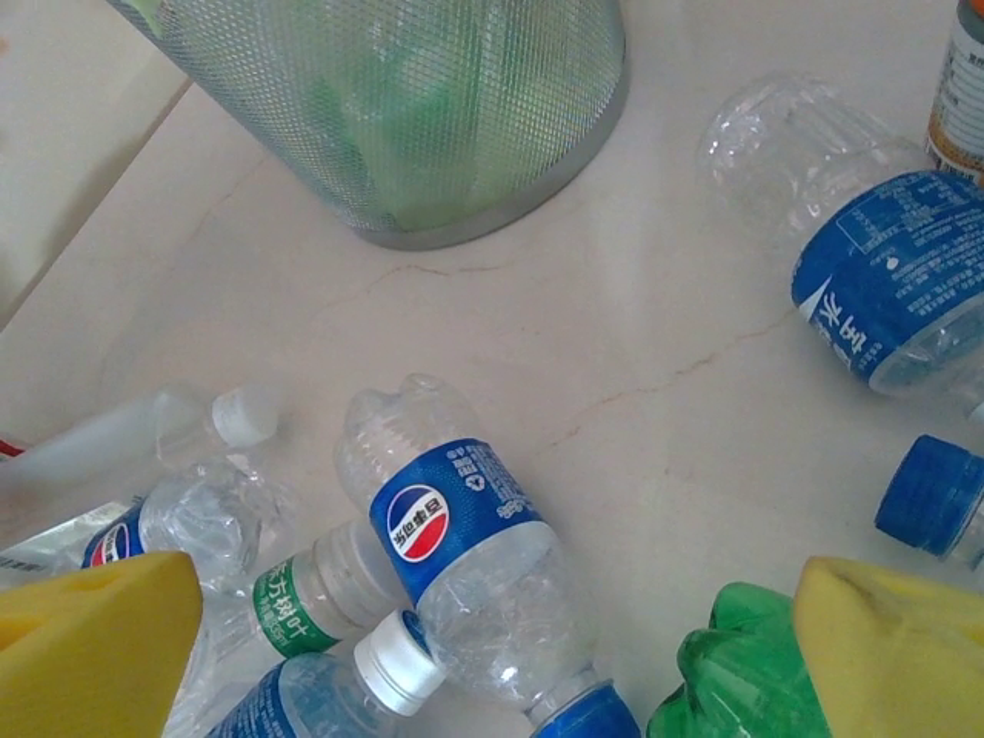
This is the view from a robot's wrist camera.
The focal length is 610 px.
Query: What left-right shift would put the TCP in line with the green label @ (x=288, y=626)? Roughly is fine.
Result: left by 0.08 m
Query: Give me the fingertip distance to the blue-labelled bottle @ (x=489, y=583). Roughly is fine.
Result: roughly 0.11 m
Query: How far ahead of the fingertips is the green bottle @ (x=746, y=688), measured along the gripper's pointing direction? Roughly is fine.
Result: roughly 0.03 m
Query: how far is the green bottle @ (x=746, y=688) off the gripper line vertically in the hand cam
Roughly is fine.
Result: down by 0.07 m
Query: find the forward offset of the green label @ (x=288, y=626) from the fingertips along the gripper's pointing direction
Roughly is fine.
Result: roughly 0.09 m
Query: Is the green bottle @ (x=746, y=688) positioned to the left or right of the gripper in this frame?
Result: right
